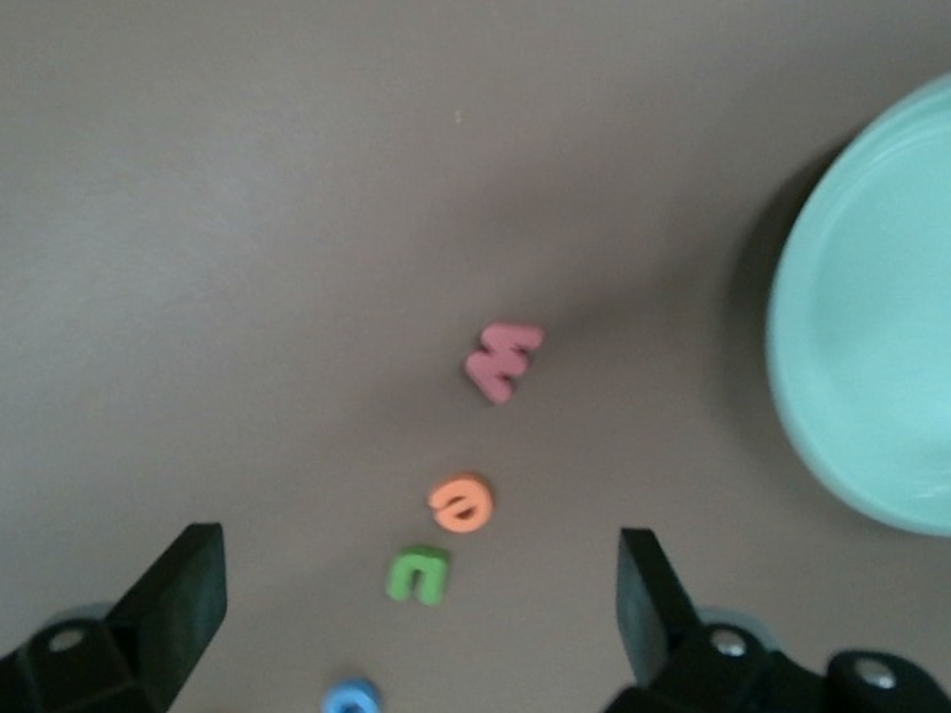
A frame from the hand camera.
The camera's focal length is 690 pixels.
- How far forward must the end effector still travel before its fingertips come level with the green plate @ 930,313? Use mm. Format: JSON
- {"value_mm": 142}
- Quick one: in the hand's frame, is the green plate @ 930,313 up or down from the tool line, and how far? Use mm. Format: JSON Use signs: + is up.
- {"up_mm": 35}
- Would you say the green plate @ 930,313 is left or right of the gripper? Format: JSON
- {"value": "right"}
